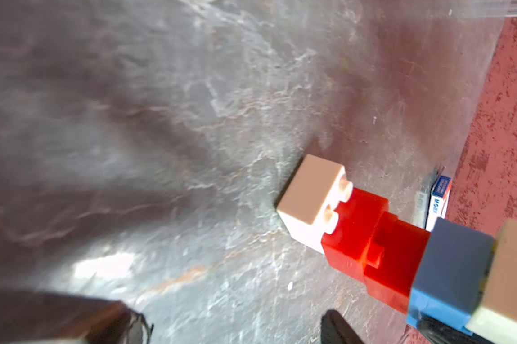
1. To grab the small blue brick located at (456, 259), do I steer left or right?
right
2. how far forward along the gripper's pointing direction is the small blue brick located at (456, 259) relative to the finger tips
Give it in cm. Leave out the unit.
2.5
